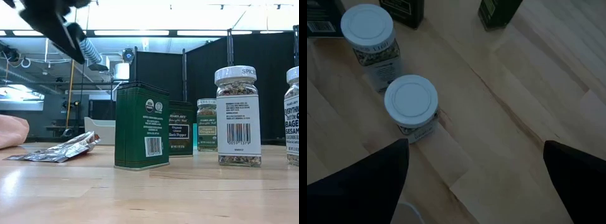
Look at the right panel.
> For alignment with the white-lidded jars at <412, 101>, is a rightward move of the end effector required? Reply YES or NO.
NO.
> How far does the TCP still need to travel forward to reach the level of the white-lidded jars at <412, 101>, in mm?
69 mm.
